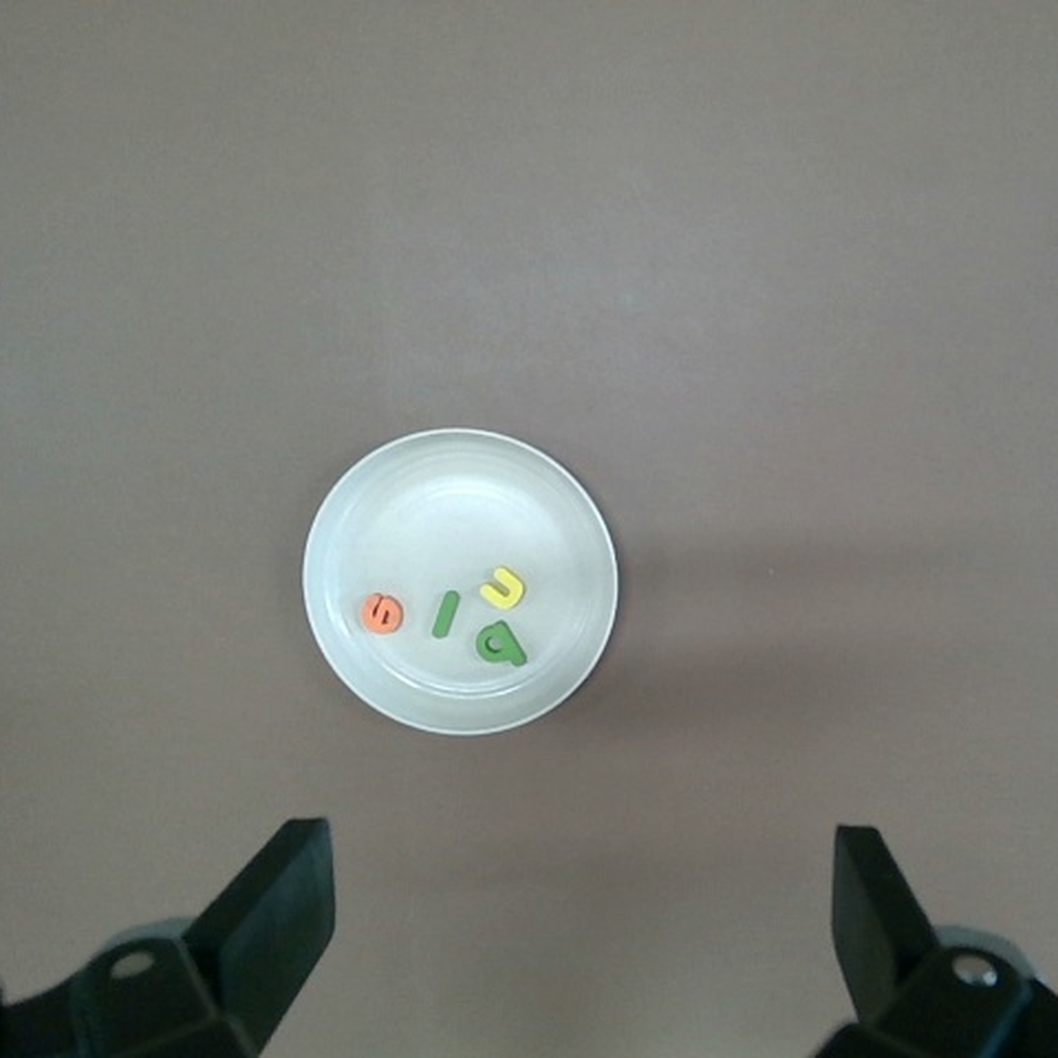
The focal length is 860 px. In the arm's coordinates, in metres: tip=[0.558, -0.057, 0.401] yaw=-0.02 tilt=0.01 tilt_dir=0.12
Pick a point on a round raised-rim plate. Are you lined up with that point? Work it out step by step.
Round raised-rim plate: at (444, 508)
Spot straight below the gripper: (615, 558)
Error right in the image ≈ -0.111 m
Error up in the image ≈ 0.032 m
Image right, in the arm's axes = (cos(yaw), sin(yaw)) = (cos(-0.02), sin(-0.02)) = (1.000, -0.020)
Image up, in the arm's axes = (-sin(yaw), cos(yaw)) = (0.020, 1.000)
Move = error right · image right + error up · image up = -0.111 · (1.000, -0.020) + 0.032 · (0.020, 1.000) = (-0.110, 0.034) m
New position = tip + move = (0.558, -0.057) + (-0.110, 0.034) = (0.448, -0.023) m
Length of the move = √((-0.110)² + 0.034²) = 0.115 m
Lined up (within 0.02 m)? 0.115 ≥ 0.02, so no
